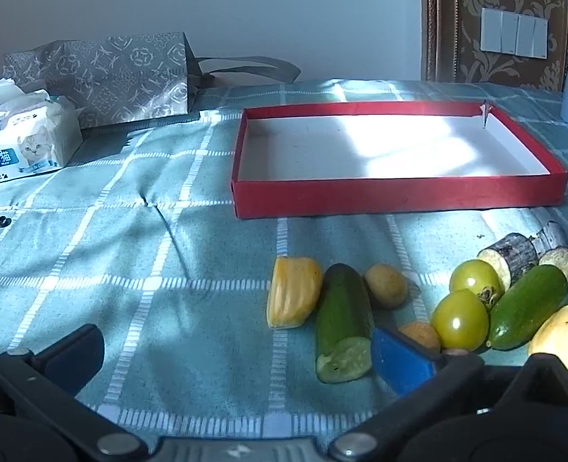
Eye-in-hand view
(1) I'd like the distance from the camera to the surface at column 298, row 262. Give it in cm. Answer in JSON.
Solution: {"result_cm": 22.4}
(2) distance from the surface at column 529, row 72 to the surface at column 104, row 317 in cm? Answer in JSON.
Solution: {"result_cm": 89.6}
(3) What depth does the camera see the surface at column 182, row 361 at in cm? Answer in JSON.
Solution: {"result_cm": 21.6}
(4) How far into the scene is the surface at column 538, row 99, counting from the camera in cm? Answer in JSON.
Solution: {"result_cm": 59.6}
(5) What's the as-the-crow-flies distance from the surface at column 298, row 262 to the surface at column 538, row 99 in cm? Answer in JSON.
Solution: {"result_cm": 63.8}
